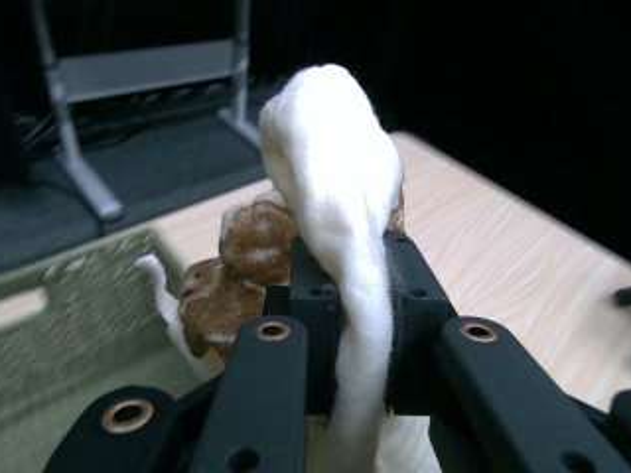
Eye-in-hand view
<question>The cloth at (338, 198) or the spot at (233, 91), farther from camera? Answer in a sentence.</question>
<answer>The farther one is the spot at (233, 91).</answer>
<question>The spot at (93, 40) or the spot at (257, 162), farther from camera? Answer in a sentence.</question>
<answer>The farther one is the spot at (257, 162).</answer>
<question>The spot at (121, 341) or the spot at (170, 125), farther from camera? Answer in a sentence.</question>
<answer>The farther one is the spot at (170, 125).</answer>
<question>The spot at (361, 292) or the spot at (152, 38), farther from camera? Answer in a sentence.</question>
<answer>The farther one is the spot at (152, 38).</answer>
<question>Between the cloth at (338, 198) and the spot at (170, 125), what's the distance, in cm? Tell me briefly.</question>
<answer>Close to 204 centimetres.</answer>
<question>Estimate the real-world distance between the spot at (121, 341) and the spot at (93, 40). Answer in cm. Answer in a sentence.</question>
<answer>That's roughly 153 centimetres.</answer>
<question>What is the distance between the spot at (152, 38) and the spot at (233, 91), measured point to point, in cm? Answer in a sentence.</question>
<answer>That's roughly 39 centimetres.</answer>
